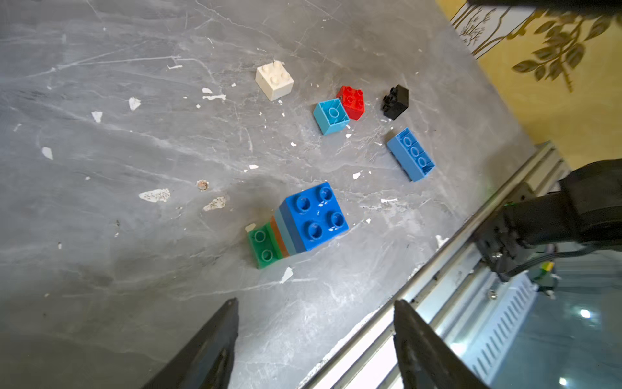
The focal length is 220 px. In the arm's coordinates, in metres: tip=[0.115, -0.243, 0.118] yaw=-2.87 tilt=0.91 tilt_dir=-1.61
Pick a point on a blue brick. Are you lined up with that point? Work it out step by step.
Blue brick: at (411, 156)
Spot straight below the gripper: (266, 296)
Gap right in the image ≈ 0.179 m
Gap up in the image ≈ 0.157 m
Image right, in the arm's axes = (cos(yaw), sin(yaw)) = (cos(-2.87), sin(-2.87)) = (-0.963, -0.268)
Image up, in the arm's axes = (-sin(yaw), cos(yaw)) = (0.268, -0.963)
Move = gap right × image right + gap up × image up = 0.179 × (-0.963, -0.268) + 0.157 × (0.268, -0.963) = (-0.130, -0.199) m
Goal = tip + move = (0.115, -0.243) + (-0.130, -0.199) = (-0.015, -0.442) m
Length of the move = √((-0.130)² + (-0.199)²) = 0.238 m
Lined up (within 0.02 m)? 0.238 ≥ 0.02, so no
